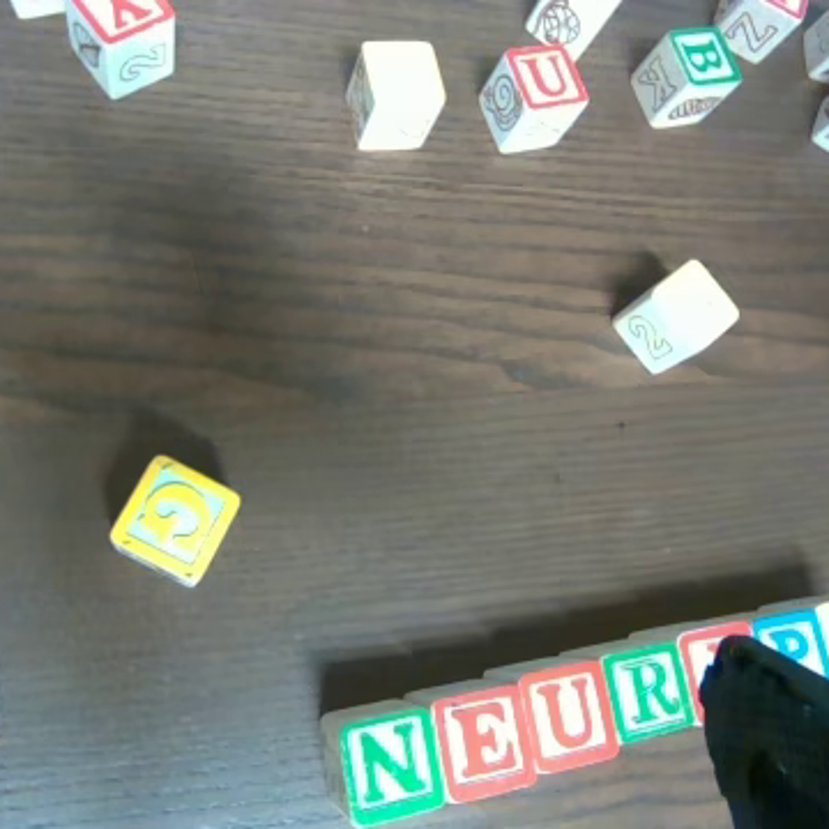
(1) Spin the picture half a turn in its own plane. Which side of the pale-sided cube @ (535,95) is the yellow-faced cube @ (178,516) on then, left or right?
Solution: right
(2) If the picture stays fixed, which way must the frame move to put the yellow-faced cube @ (178,516) in the centre, right or left?
Solution: left
(3) With scissors working down from the picture's top, which of the yellow-faced cube @ (178,516) or the pale-sided cube @ (535,95) do they reach first?
Solution: the pale-sided cube
